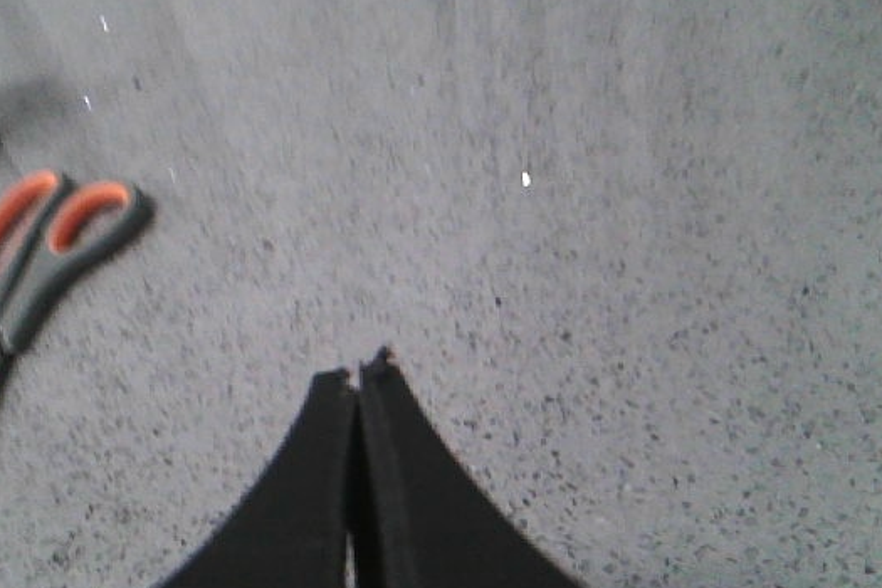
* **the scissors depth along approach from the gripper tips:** 228mm
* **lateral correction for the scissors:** left
